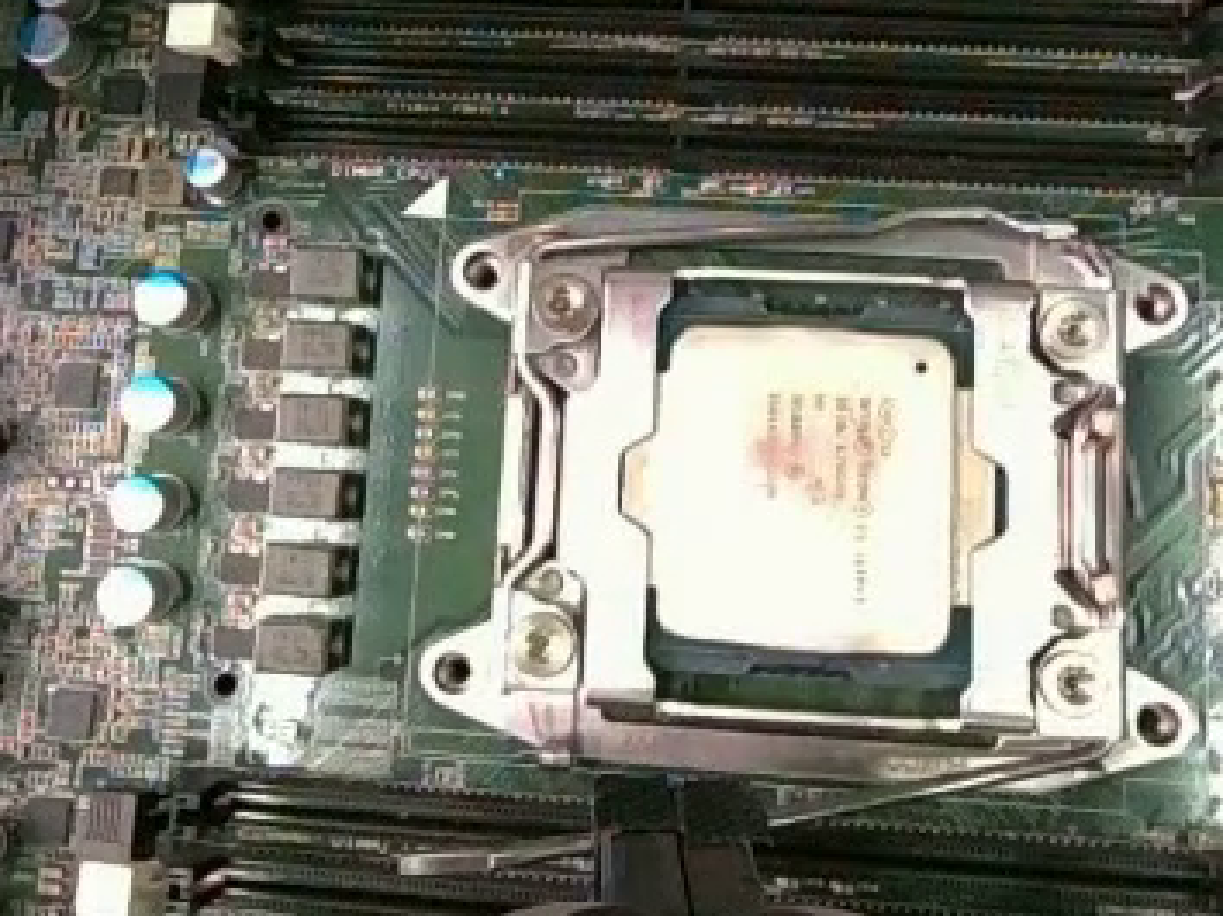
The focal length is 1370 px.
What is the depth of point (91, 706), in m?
0.191
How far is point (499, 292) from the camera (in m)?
0.196
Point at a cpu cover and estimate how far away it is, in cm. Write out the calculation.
Position in the image: (820, 302)
Endpoints: (798, 778), (805, 214)
Size in pixels = √((805 − 798)² + (778 − 214)²) = 564 px
True size ≈ 7.6 cm
Depth = focal length × true size / size in pixels = 1370 × 7.6 / 564 = 18.5 cm
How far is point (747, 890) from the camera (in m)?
0.121
